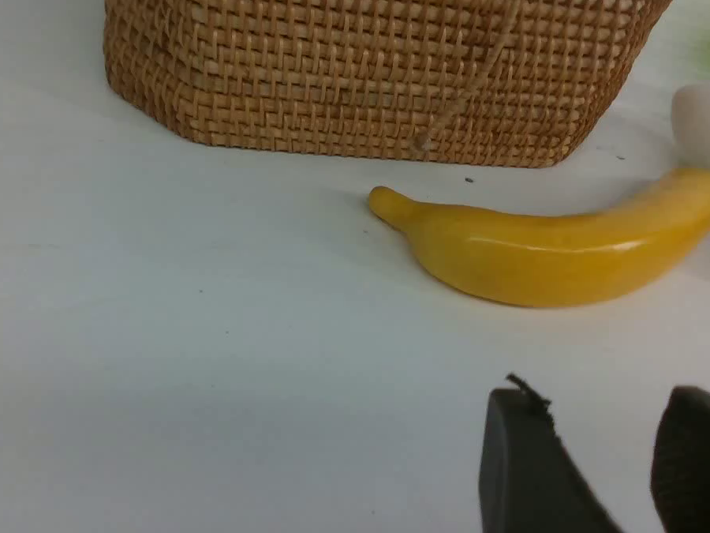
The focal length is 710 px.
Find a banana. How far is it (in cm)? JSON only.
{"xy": [527, 260], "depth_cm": 26.3}
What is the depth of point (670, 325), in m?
0.300
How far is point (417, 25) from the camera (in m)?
0.292
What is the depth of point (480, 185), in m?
0.344
